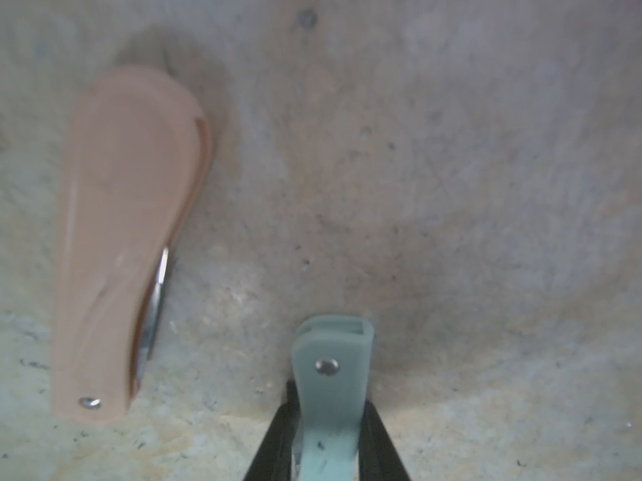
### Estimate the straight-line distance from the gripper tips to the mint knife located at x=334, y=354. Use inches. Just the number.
1.2

